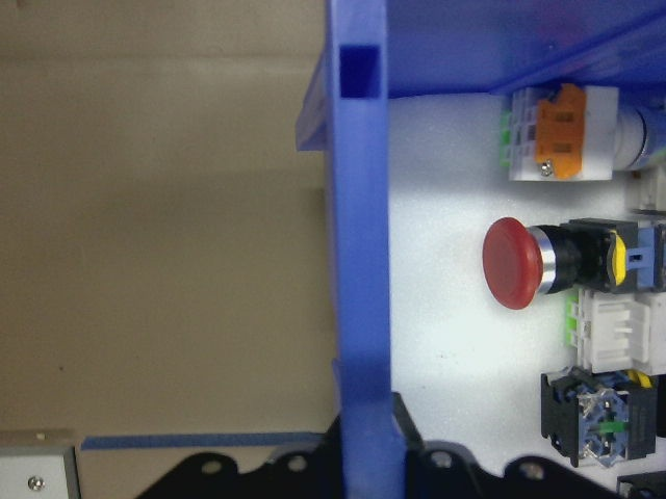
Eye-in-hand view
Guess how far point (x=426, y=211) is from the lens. 21.2 centimetres
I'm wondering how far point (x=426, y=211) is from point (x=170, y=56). 18.3 centimetres
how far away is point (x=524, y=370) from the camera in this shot 22.5 centimetres
